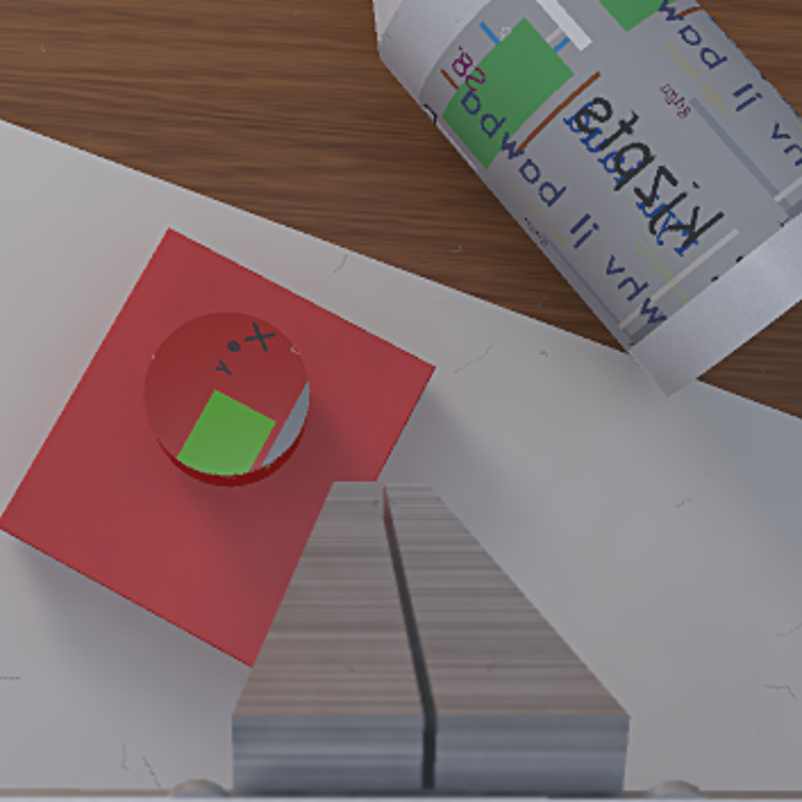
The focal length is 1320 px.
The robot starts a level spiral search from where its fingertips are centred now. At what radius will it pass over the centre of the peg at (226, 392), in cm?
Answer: 5
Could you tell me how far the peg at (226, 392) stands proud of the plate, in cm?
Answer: 2
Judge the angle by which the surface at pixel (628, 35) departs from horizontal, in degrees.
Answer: 2
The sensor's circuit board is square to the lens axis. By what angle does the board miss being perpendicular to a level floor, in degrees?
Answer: 78
